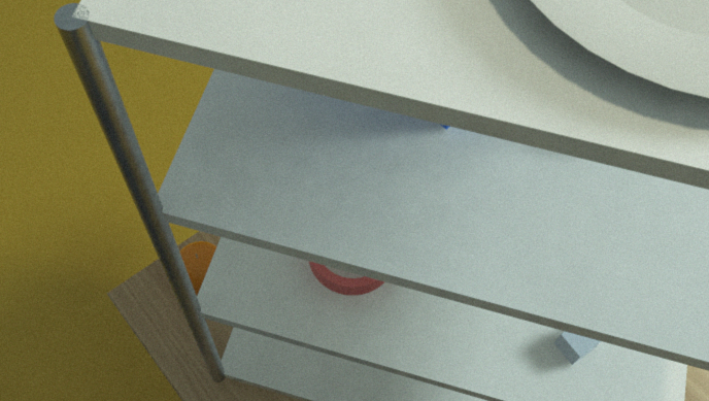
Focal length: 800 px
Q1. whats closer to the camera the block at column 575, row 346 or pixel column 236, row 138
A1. pixel column 236, row 138

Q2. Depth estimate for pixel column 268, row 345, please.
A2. approximately 1.057 m

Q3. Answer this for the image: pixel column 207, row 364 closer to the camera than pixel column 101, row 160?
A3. yep

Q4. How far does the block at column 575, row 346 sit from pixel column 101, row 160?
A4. approximately 1.440 m

